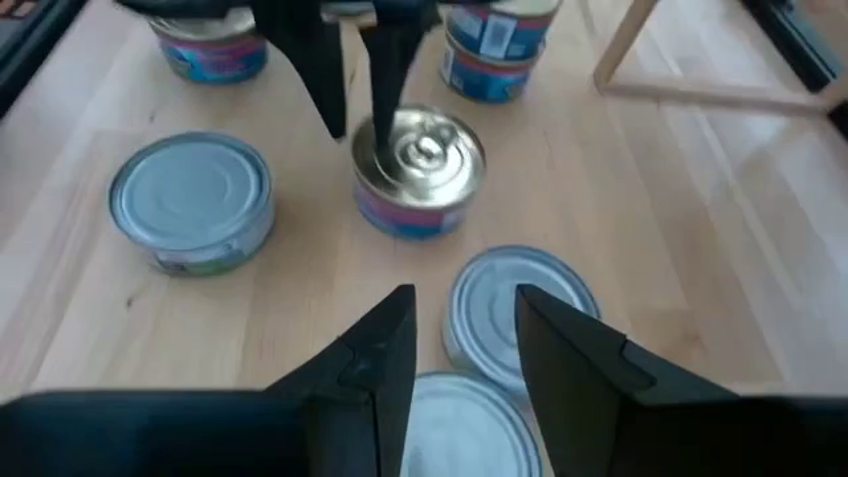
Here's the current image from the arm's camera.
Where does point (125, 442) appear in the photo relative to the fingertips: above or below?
Below.
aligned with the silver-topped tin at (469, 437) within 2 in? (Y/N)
N.
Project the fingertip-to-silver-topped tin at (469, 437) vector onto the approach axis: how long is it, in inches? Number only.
2.1
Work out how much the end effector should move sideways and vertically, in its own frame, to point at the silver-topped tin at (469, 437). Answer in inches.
0.4 to the right; 3.9 down
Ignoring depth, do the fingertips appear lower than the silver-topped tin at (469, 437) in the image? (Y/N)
N.
